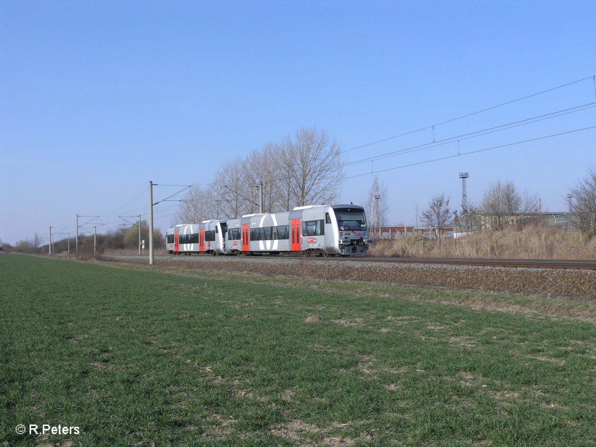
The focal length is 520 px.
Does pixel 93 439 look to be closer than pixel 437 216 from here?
Yes

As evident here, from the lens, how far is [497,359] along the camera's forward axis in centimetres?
686

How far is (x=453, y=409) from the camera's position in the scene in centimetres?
501

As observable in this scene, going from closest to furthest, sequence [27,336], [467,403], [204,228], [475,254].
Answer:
[467,403]
[27,336]
[475,254]
[204,228]

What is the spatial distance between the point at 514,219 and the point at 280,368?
41.6 meters

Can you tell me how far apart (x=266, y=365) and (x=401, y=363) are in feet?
5.74

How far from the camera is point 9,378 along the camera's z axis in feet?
20.2

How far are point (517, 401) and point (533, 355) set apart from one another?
92.2 inches

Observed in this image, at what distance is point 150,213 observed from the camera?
41.2 meters

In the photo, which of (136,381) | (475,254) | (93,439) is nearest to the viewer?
(93,439)

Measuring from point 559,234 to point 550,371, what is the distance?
2925 centimetres

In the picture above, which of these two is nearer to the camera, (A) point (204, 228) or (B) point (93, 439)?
(B) point (93, 439)

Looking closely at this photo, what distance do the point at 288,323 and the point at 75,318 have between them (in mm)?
4770

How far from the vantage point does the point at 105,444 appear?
427 centimetres

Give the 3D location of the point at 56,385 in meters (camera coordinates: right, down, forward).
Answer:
(-2.72, 1.82, 5.87)

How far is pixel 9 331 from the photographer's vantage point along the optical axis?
381 inches

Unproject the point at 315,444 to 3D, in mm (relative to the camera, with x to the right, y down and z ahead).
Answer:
(146, 1820, 4293)

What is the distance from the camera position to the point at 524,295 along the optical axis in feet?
45.2

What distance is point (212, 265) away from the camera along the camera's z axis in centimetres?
3247

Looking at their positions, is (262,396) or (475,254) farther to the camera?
(475,254)

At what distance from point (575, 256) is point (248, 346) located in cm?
2364

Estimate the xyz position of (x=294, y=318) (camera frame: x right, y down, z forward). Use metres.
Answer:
(-0.08, 1.97, 10.80)

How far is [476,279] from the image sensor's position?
16812mm
